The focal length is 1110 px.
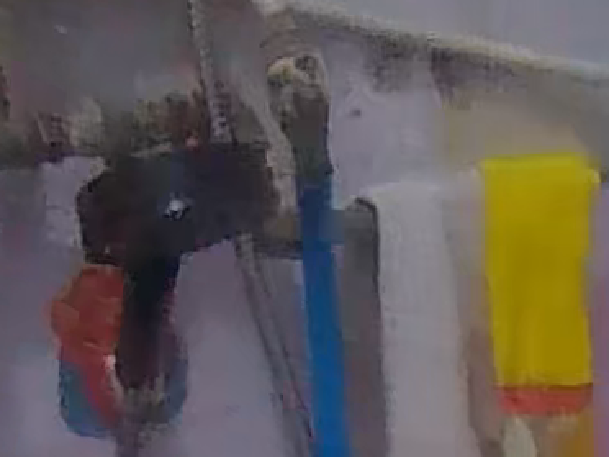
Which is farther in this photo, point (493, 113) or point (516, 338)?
point (493, 113)

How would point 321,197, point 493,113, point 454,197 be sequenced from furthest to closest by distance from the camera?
point 493,113, point 454,197, point 321,197

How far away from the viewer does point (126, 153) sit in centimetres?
62.9

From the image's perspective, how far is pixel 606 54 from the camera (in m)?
0.800

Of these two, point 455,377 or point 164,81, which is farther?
point 455,377

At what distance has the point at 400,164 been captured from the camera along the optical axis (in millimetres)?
736

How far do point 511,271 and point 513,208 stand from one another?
38mm

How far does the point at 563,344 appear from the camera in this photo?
2.321 ft

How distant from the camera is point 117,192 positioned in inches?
25.08

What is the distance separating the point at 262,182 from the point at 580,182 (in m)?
0.196

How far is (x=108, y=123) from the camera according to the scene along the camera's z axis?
0.622 metres

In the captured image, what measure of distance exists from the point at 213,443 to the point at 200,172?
0.650 feet

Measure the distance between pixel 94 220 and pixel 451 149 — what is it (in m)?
0.260

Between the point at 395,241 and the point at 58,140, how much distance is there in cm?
20.9

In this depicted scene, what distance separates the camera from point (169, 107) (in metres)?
0.626

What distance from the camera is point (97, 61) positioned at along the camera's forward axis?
0.612m

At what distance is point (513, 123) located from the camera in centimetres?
76.8

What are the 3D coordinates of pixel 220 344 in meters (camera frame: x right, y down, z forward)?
(-0.055, 0.076, 0.720)

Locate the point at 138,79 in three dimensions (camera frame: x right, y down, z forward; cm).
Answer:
(-9.4, -8.4, 61.9)

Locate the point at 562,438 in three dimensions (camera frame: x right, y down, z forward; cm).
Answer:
(16.0, 13.1, 71.6)

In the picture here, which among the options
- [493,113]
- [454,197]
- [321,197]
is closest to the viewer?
[321,197]

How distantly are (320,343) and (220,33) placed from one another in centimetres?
18.4

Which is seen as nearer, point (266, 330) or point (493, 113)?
point (266, 330)
